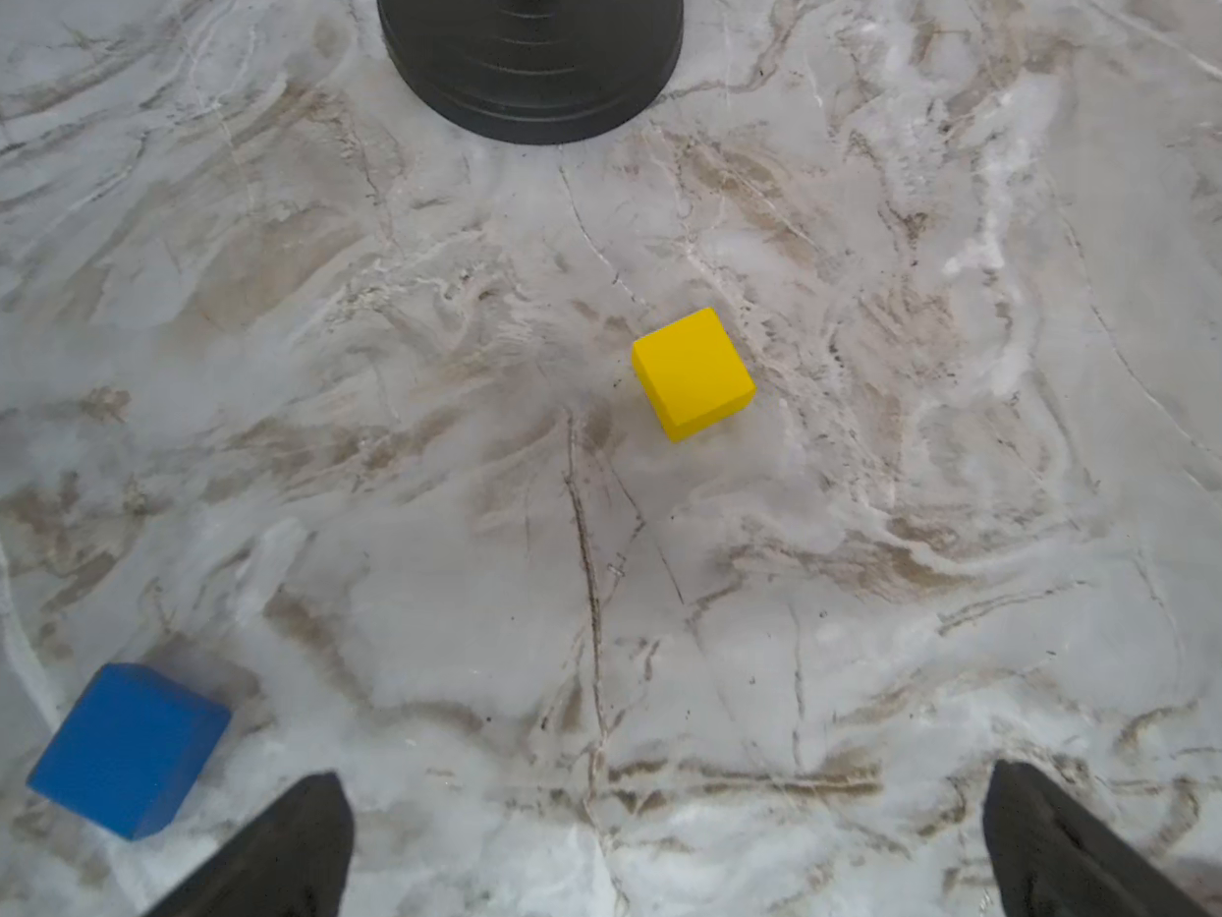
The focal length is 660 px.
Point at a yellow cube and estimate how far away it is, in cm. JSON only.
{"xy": [693, 373], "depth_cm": 20.9}
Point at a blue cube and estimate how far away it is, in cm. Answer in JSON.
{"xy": [131, 750], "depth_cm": 16.6}
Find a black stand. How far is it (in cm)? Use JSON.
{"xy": [528, 10], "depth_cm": 23.9}
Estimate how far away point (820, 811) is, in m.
0.191
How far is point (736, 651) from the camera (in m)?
0.201
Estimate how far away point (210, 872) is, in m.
0.075
